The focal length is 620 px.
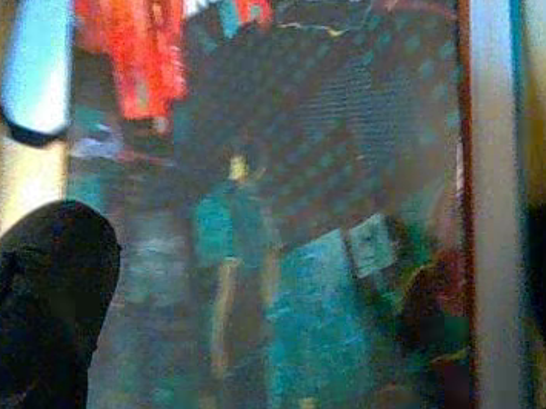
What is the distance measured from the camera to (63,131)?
200 millimetres

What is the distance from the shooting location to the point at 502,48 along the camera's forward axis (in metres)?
0.083

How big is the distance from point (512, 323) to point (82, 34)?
0.149 meters

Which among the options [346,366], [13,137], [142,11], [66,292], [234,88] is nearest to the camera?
[66,292]

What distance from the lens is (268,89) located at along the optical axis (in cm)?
11.7

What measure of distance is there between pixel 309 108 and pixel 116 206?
0.076 metres

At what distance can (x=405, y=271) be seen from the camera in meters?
0.090

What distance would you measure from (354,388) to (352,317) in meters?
0.011

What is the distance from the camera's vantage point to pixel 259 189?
0.387 ft

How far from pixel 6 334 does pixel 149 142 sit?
0.299ft

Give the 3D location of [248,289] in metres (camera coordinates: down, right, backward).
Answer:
(0.016, -0.005, -0.121)

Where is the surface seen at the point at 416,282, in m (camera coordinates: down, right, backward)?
(0.011, 0.020, -0.089)

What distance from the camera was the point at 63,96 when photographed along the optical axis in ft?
0.660

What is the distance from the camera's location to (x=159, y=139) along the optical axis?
15.0cm

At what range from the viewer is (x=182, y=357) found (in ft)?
0.458

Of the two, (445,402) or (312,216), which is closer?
(445,402)

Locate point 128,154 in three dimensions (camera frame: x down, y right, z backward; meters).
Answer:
(-0.013, -0.037, -0.160)

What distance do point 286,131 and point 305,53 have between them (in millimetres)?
14

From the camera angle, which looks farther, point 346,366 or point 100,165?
point 100,165

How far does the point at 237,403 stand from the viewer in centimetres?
12.3

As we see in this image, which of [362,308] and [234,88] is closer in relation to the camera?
[362,308]

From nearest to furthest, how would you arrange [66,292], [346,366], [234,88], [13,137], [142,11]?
[66,292], [346,366], [234,88], [142,11], [13,137]

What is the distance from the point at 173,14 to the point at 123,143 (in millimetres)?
37
